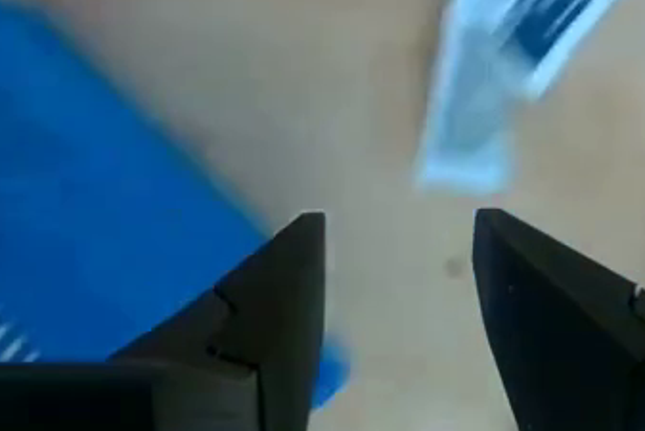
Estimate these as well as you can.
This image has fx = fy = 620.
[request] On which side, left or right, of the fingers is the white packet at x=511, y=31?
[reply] Right
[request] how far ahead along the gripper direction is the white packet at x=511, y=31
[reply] 9.7 cm
